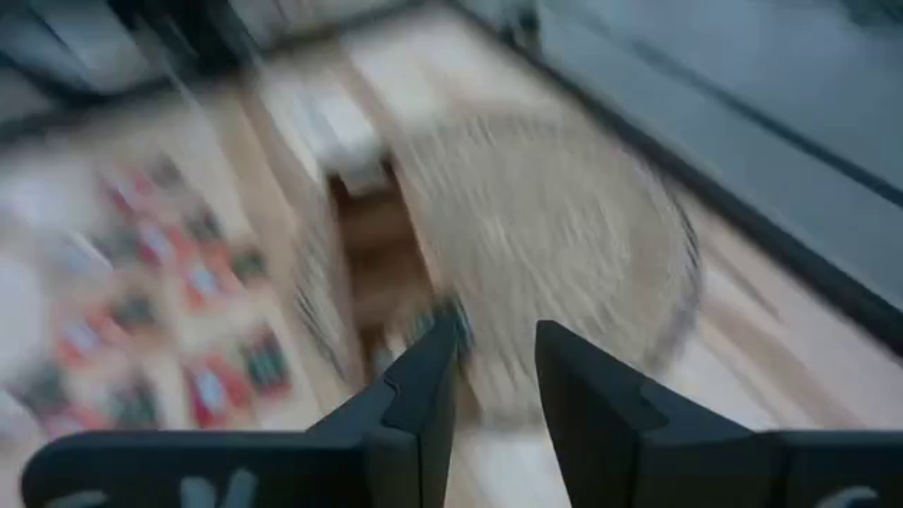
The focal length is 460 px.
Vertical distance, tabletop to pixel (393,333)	49 millimeters
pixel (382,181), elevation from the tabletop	40 millimeters
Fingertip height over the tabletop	243 millimeters
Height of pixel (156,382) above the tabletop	0 millimeters
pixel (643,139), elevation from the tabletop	16 millimeters
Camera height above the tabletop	342 millimeters
